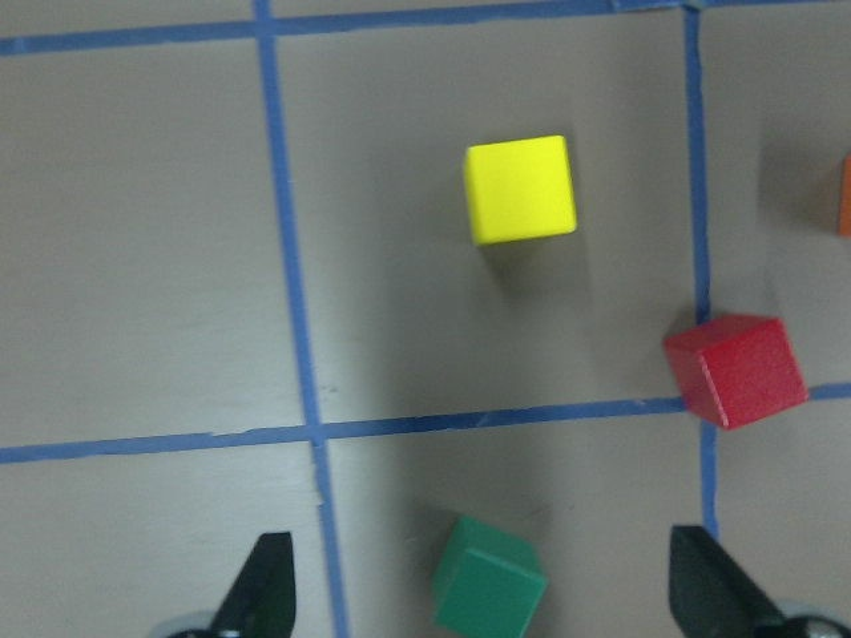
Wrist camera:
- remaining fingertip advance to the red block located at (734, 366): 20.8 cm
